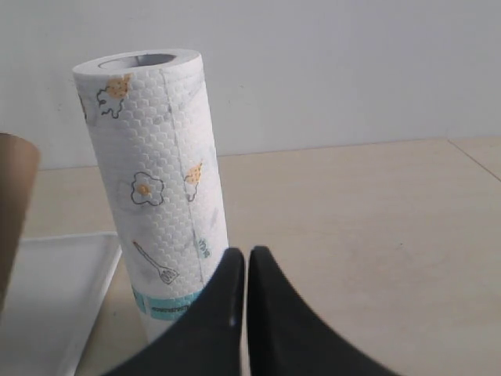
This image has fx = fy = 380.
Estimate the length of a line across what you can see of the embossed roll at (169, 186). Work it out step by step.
True span: about 7.6 cm
Endpoints: (109, 203), (217, 174)
Span in pixels = sqrt((217 - 109)^2 + (203 - 174)^2) = 112 px
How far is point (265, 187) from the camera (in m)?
0.592
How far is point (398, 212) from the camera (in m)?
0.503
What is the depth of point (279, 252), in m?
0.449
